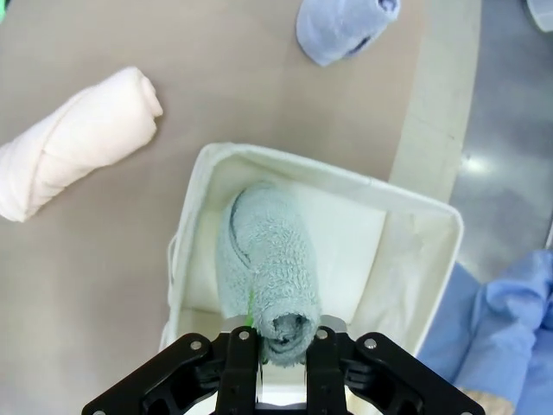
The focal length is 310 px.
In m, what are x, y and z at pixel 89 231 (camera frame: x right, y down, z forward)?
(-0.228, 0.020, 0.335)

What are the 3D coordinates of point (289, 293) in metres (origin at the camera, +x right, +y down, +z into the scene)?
(0.005, 0.030, 0.117)

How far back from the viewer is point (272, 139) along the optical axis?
371mm

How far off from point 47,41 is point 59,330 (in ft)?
1.268

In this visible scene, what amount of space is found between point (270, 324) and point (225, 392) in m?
0.034

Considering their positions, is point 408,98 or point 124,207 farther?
point 408,98

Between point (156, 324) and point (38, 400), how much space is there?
0.304 m

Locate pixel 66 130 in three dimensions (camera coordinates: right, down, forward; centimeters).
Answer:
(-19.8, -7.9, 24.2)

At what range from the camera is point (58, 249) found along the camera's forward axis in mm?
327

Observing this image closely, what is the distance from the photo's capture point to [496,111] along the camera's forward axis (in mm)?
1553

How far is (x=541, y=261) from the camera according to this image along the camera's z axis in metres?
0.339

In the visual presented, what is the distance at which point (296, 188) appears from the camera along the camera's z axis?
0.383 m

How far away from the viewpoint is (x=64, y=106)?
0.249 metres

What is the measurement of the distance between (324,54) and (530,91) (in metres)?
2.357

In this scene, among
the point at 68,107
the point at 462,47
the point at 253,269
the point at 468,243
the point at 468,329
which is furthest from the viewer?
the point at 468,243

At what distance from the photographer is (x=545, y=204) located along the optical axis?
1.930m

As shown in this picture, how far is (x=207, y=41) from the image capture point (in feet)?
1.068

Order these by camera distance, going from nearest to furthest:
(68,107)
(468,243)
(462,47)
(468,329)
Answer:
(68,107) → (468,329) → (462,47) → (468,243)

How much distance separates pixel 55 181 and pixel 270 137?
0.811 ft

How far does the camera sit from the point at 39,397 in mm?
352

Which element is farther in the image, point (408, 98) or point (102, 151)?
point (408, 98)

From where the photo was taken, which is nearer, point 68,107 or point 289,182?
point 68,107

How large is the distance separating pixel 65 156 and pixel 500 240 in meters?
2.363
